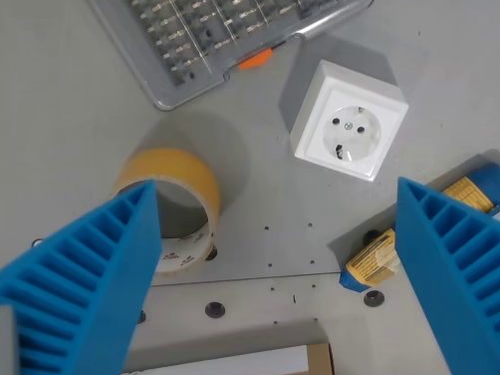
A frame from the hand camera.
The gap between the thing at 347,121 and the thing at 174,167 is 0.068 metres.
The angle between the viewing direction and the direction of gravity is 26 degrees.
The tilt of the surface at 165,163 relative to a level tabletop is 88 degrees.
